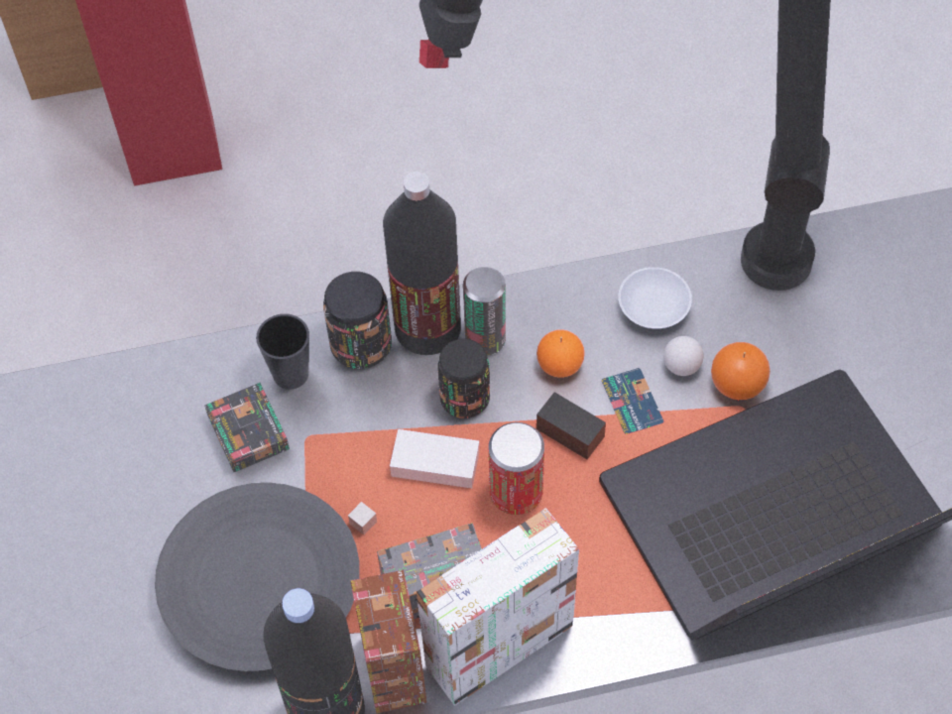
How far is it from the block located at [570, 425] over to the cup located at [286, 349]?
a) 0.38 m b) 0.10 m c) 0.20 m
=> a)
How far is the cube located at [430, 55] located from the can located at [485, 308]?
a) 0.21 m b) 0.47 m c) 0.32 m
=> c)
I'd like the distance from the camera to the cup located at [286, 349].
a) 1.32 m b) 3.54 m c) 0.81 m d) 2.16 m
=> d)
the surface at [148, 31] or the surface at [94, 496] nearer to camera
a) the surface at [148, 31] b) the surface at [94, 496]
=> b)
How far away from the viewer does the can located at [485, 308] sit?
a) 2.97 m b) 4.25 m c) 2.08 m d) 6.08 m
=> c)
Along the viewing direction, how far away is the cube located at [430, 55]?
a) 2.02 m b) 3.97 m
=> a)
